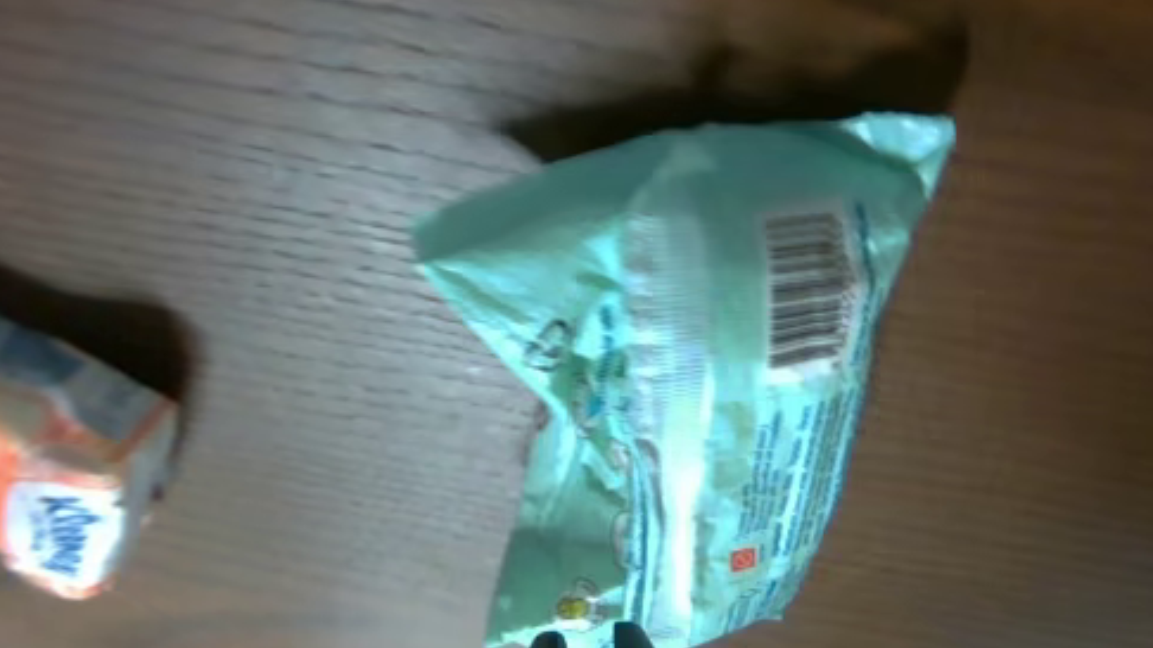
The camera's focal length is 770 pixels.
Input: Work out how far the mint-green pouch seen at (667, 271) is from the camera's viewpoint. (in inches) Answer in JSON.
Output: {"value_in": 4.4}
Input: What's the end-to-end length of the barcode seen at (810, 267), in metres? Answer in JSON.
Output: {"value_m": 0.022}
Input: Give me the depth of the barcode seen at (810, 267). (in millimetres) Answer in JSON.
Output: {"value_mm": 113}
